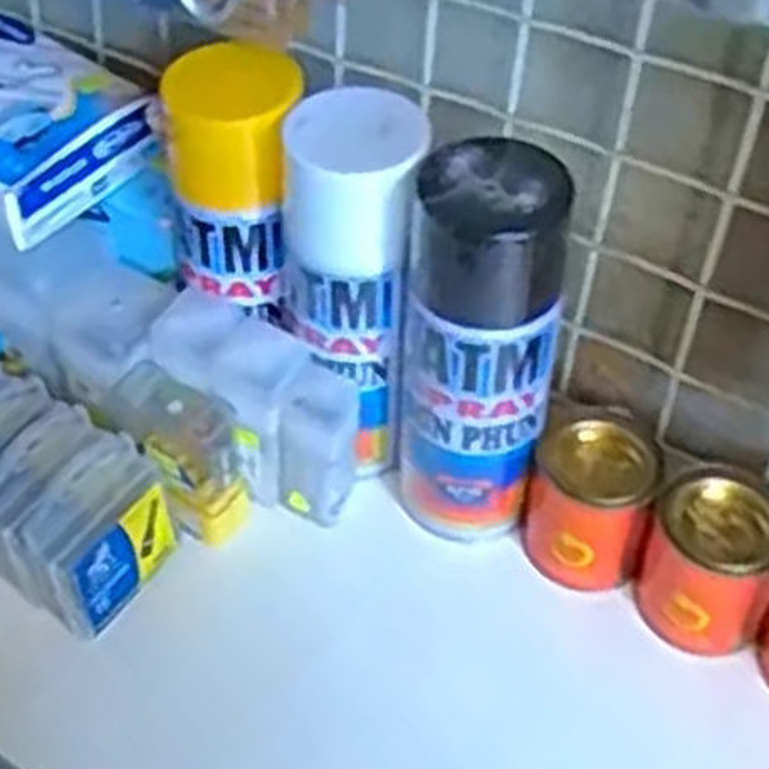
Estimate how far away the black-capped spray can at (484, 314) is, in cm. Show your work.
Endpoints: (500, 136), (454, 540)
Physical span ~ 18.2 cm
Apparent span = sqrt((500 - 454)**2 + (540 - 136)**2) = 407 px
Focal length ~ 1280 px
Depth = focal length * physical span / apparent span = 1280 * 18.2 / 407 = 57.2 cm
